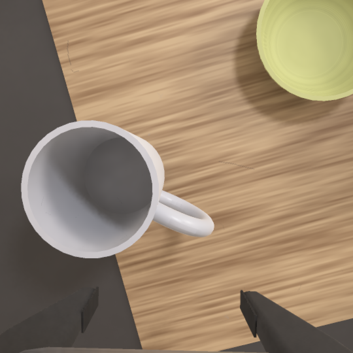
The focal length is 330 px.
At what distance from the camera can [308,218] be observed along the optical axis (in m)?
0.26

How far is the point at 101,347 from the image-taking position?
0.878ft

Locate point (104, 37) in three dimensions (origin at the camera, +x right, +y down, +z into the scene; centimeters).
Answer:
(-5.5, -10.5, 24.9)

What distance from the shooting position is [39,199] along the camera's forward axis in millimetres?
165

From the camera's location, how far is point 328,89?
23.8cm

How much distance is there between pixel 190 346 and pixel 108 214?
0.415 ft

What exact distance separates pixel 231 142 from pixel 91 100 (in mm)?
112

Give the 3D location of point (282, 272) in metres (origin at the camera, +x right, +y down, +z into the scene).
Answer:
(0.083, 0.076, 0.263)

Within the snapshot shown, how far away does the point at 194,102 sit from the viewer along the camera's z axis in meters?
0.25

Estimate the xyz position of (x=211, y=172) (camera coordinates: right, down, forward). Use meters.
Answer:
(0.027, -0.003, 0.257)

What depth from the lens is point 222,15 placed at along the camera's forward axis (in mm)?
248

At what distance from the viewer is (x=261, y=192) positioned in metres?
0.26

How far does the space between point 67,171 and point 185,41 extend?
5.14 inches

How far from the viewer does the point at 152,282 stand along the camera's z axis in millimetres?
262

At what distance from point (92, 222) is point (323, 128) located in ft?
0.60

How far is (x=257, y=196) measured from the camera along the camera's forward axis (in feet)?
0.85

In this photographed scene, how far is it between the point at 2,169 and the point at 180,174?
14.0 cm
